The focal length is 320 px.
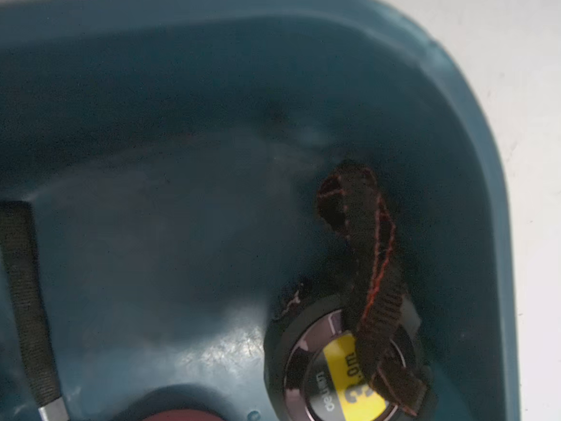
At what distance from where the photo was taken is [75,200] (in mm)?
120

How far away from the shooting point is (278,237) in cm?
13.3

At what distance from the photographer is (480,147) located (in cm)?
7.1

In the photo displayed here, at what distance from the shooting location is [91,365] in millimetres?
126

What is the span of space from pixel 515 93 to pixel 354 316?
0.126 meters

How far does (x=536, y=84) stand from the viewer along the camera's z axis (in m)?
0.147

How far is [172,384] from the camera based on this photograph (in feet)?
0.435

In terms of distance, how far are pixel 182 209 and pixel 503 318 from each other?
0.112 metres

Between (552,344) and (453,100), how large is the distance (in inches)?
7.35

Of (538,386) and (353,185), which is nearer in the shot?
(353,185)

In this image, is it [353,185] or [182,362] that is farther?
[182,362]

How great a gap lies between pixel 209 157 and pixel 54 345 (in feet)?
0.282

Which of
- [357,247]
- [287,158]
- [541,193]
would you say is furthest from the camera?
[541,193]

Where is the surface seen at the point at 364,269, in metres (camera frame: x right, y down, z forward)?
(0.029, 0.019, 0.105)

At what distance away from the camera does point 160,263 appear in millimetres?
127

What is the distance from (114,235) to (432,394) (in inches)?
5.03

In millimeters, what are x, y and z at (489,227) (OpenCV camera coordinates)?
(54, 4, 77)

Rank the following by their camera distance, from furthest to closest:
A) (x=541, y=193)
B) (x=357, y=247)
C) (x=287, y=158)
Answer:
(x=541, y=193), (x=287, y=158), (x=357, y=247)

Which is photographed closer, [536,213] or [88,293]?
[88,293]

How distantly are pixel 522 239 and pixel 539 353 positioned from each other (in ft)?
0.232

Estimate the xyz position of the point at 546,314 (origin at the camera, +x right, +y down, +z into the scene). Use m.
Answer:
(0.153, 0.055, 0.164)

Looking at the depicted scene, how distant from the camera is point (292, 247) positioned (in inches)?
5.26

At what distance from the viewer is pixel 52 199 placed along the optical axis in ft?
0.388
